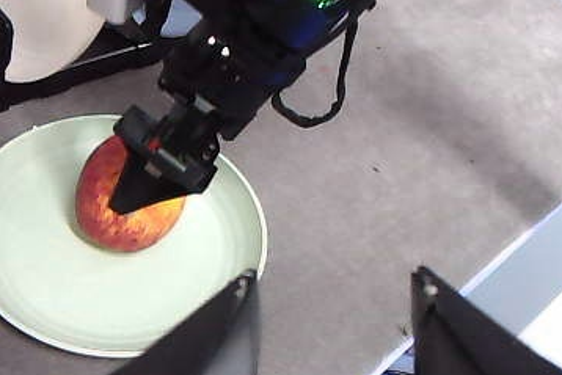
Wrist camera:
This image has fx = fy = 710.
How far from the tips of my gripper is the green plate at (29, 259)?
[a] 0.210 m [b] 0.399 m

[b]

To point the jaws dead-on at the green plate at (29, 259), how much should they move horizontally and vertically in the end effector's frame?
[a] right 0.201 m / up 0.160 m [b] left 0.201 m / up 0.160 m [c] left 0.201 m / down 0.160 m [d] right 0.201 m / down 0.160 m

[c]

